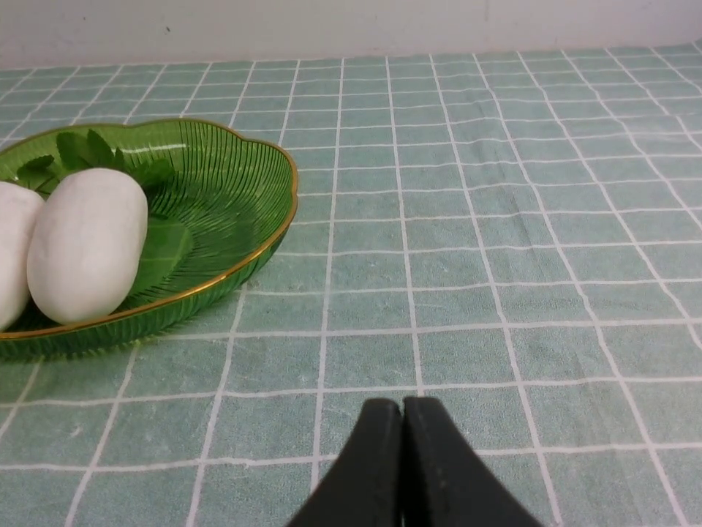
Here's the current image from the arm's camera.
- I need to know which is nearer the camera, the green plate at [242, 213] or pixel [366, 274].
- pixel [366, 274]
